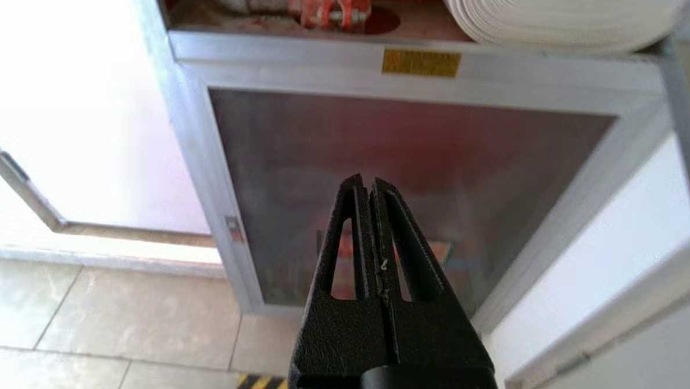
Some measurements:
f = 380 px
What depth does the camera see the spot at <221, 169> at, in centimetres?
approx. 63.4 cm
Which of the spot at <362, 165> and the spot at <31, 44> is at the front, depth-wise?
the spot at <362, 165>
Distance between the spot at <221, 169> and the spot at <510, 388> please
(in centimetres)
approx. 86.5 cm
